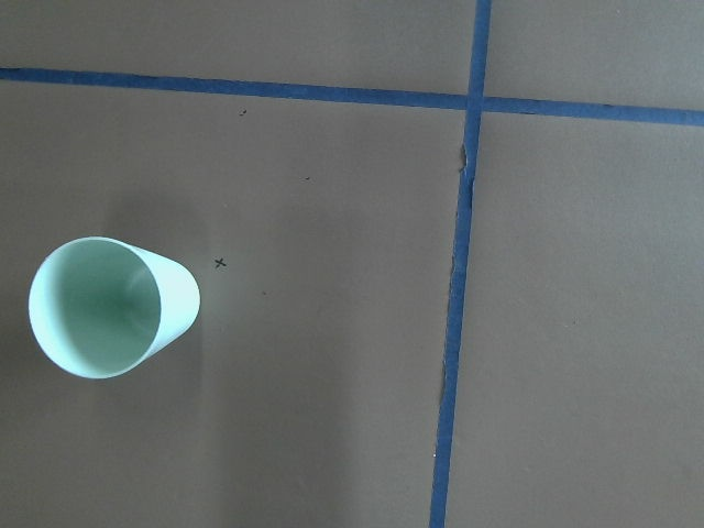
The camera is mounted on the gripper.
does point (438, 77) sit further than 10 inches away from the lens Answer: Yes
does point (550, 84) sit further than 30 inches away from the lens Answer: No
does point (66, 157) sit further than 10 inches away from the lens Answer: Yes
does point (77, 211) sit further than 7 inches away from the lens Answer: Yes
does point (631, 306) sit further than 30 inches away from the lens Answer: No
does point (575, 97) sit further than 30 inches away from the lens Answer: No
